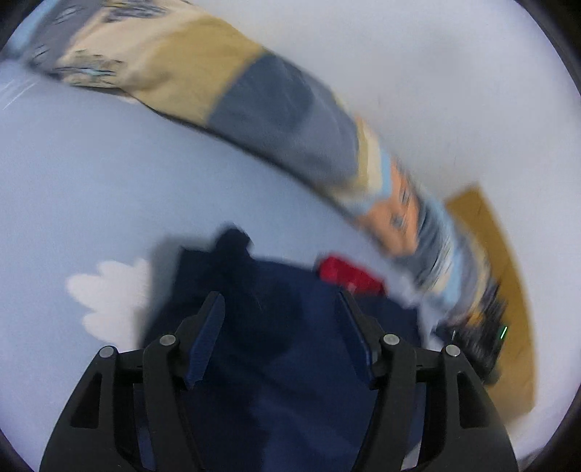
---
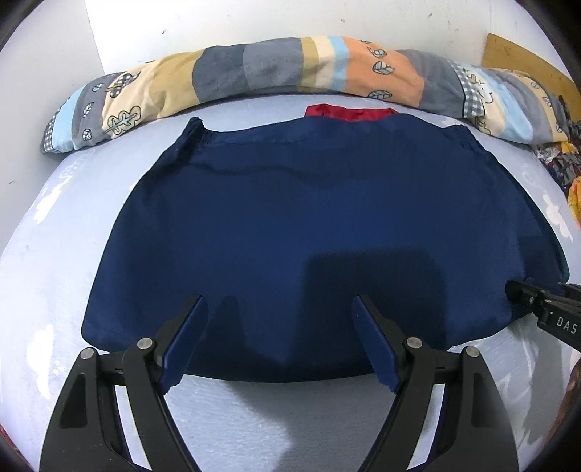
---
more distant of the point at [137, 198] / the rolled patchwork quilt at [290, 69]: the rolled patchwork quilt at [290, 69]
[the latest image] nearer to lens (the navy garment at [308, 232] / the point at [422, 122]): the navy garment at [308, 232]
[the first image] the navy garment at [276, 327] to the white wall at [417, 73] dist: 0.91 m
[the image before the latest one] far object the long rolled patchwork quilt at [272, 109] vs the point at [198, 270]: the long rolled patchwork quilt at [272, 109]
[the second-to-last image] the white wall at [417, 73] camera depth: 0.53 m
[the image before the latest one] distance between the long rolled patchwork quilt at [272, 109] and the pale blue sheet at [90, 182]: 0.23 m
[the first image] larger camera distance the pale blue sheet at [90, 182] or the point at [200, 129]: the point at [200, 129]
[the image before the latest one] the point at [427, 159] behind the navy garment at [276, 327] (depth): 0.64 m
